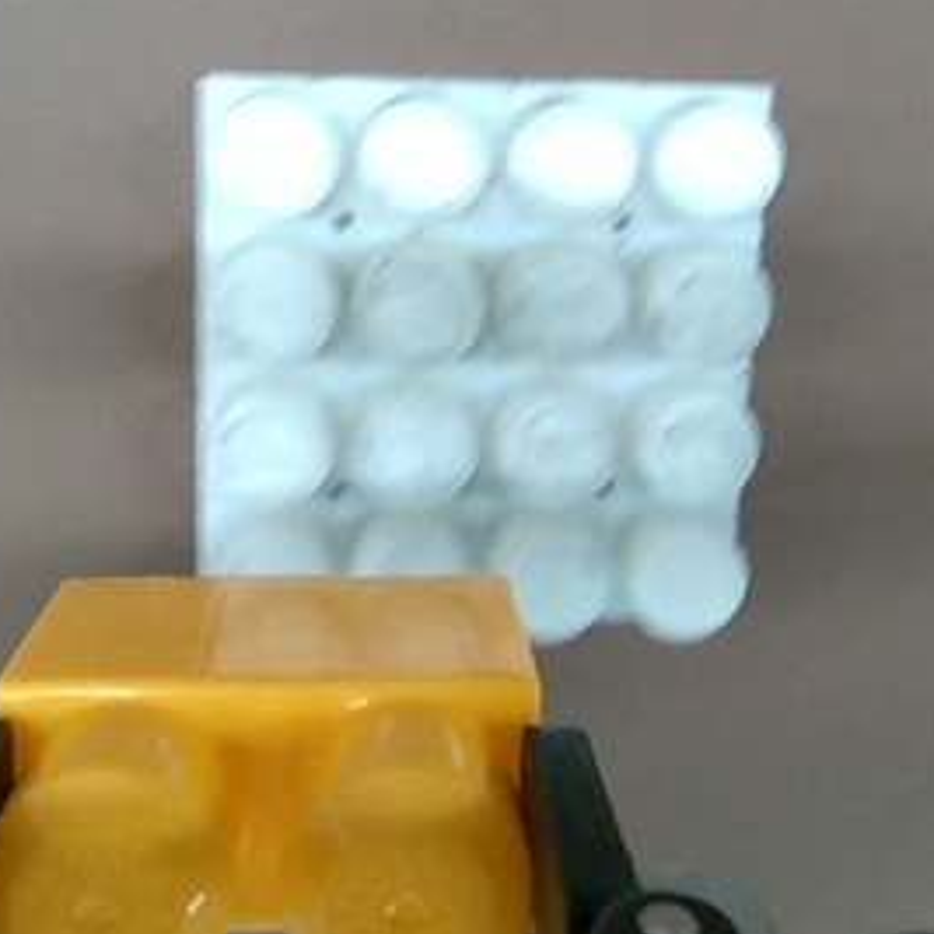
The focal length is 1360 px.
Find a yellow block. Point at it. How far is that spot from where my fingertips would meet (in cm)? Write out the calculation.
Where the fingertips would meet: pixel (265, 790), depth ≈ 16.4 cm
Yellow block: pixel (250, 753), depth ≈ 15.4 cm
Ahead = object depth - fingertip depth = 15.4 - 16.4 = -1.0 cm
Right of the fingertips ≈ -0.1 cm
Down from the fingertips ≈ -0.8 cm
Distance = sqrt(ahead^2 + right^2 + down^2) = sqrt((-1.0)^2 + (-0.1)^2 + (-0.8)^2) = 1.3 cm
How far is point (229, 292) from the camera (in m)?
0.287
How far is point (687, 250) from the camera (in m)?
0.299
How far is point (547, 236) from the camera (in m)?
0.303
